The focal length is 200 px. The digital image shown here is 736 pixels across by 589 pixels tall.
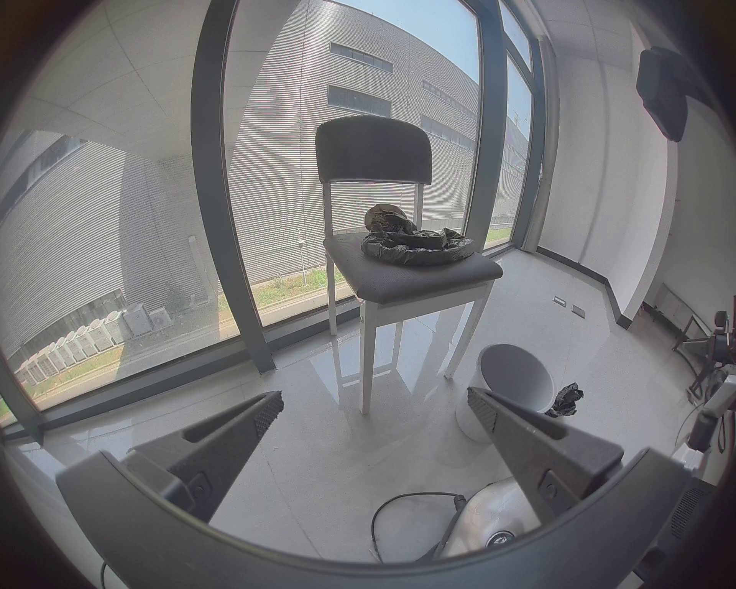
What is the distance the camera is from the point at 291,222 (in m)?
0.659

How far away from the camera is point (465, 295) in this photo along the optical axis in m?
0.450

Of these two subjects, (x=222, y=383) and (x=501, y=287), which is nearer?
(x=222, y=383)

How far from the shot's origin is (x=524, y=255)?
197.9 cm

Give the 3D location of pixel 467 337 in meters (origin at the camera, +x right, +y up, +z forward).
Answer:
(0.299, -0.123, 0.553)

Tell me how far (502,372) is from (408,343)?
15.25 inches

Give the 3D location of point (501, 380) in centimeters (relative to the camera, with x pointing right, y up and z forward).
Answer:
(43.4, -27.1, 53.7)

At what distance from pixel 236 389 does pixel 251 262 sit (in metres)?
0.448

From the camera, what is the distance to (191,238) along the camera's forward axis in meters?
0.459

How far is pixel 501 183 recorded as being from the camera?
4.847 ft

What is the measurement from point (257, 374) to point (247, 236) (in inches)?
19.17

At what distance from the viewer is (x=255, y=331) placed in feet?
1.831

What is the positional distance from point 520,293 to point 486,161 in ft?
3.134

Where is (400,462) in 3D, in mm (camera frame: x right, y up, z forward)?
(87, -447, 434)

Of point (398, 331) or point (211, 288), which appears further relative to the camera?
point (398, 331)

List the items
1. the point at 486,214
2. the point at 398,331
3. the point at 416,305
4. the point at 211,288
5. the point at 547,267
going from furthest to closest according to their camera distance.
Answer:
the point at 547,267 → the point at 486,214 → the point at 398,331 → the point at 211,288 → the point at 416,305

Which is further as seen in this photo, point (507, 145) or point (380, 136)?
point (507, 145)

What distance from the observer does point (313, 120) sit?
50.8 cm

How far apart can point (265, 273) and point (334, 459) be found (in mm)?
645

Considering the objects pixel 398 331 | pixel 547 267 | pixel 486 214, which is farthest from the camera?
pixel 547 267

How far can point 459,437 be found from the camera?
48.5 centimetres

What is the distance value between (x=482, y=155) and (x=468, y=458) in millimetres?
1616
